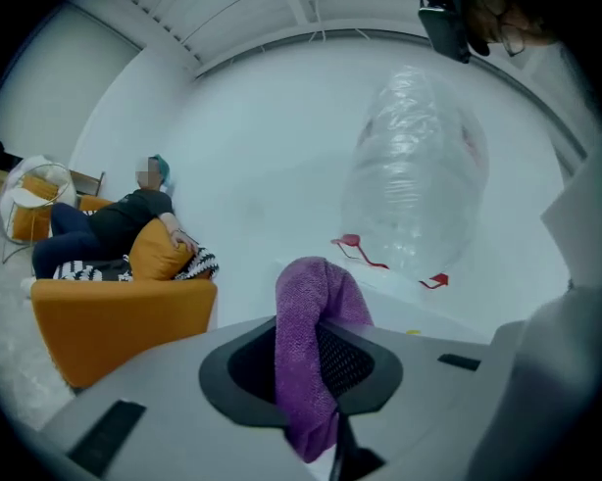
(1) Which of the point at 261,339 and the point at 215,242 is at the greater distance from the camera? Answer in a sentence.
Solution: The point at 215,242 is more distant.
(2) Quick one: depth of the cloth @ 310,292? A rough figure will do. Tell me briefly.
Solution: Close to 97 millimetres.
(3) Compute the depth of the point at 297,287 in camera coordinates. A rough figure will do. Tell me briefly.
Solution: About 98 millimetres.
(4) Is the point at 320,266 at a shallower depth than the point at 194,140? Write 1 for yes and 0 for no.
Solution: 1
